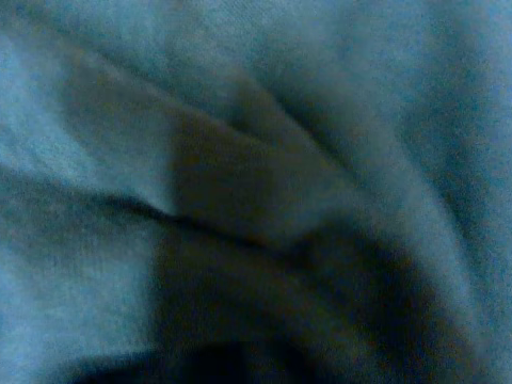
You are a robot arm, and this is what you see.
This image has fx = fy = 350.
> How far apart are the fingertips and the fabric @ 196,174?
About 1.6 in straight-line.
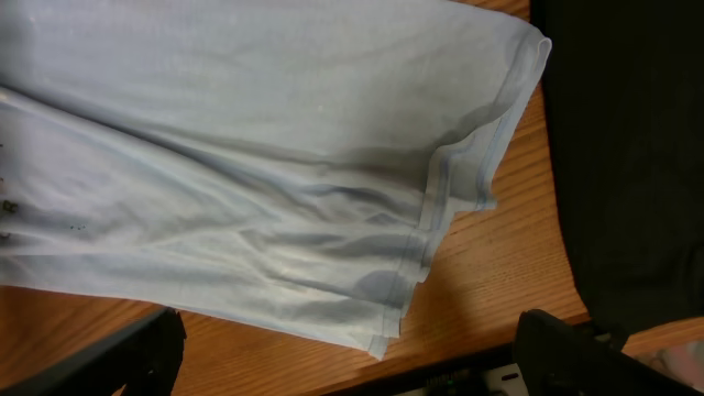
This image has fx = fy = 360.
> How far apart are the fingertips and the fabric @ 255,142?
About 9.1 in straight-line.
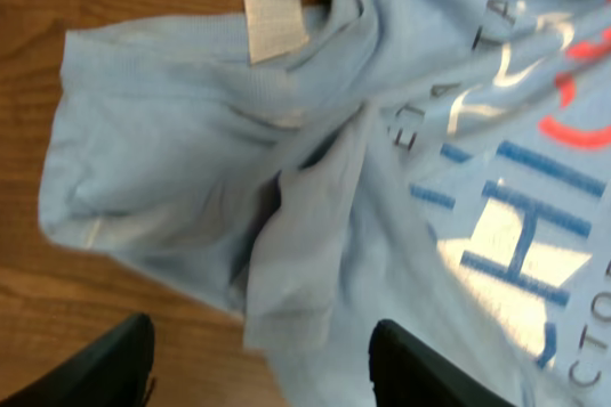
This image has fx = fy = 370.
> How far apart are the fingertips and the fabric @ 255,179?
About 3.3 in straight-line.
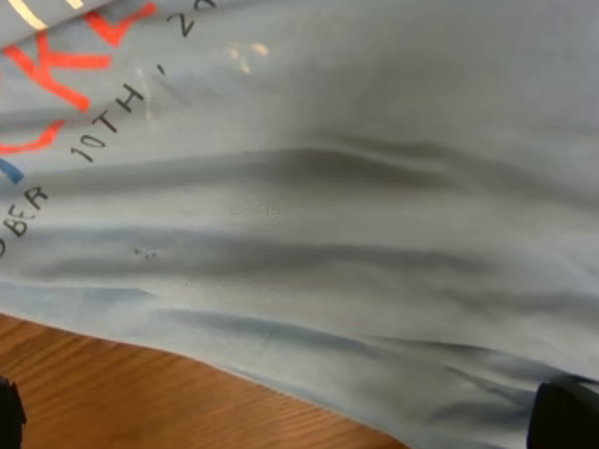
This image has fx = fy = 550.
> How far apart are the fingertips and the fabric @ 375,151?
About 8.5 in straight-line.
